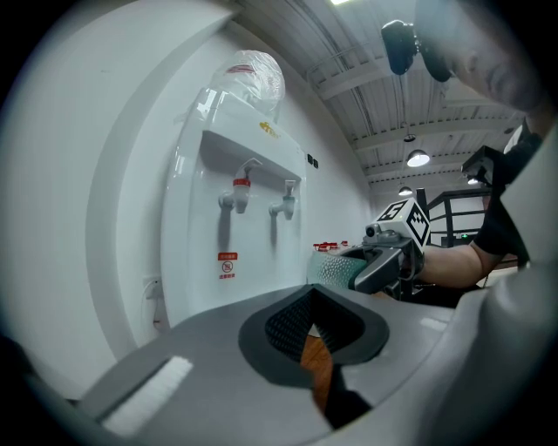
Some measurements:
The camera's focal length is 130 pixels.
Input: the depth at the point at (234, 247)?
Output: roughly 0.215 metres
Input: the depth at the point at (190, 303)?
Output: roughly 0.130 metres
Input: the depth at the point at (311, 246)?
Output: roughly 1.186 metres
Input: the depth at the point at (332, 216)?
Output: roughly 1.612 metres
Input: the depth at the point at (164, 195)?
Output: roughly 0.119 metres
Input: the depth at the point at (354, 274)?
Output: roughly 0.130 metres
